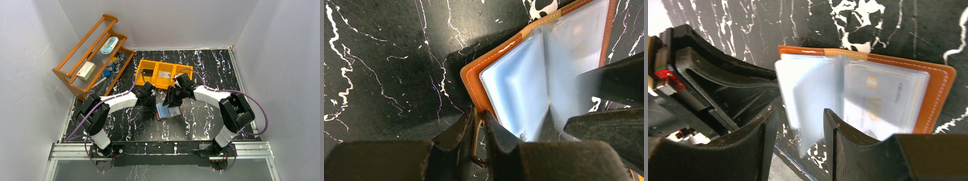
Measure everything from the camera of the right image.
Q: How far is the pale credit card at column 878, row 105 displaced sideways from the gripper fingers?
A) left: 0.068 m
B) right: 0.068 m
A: B)
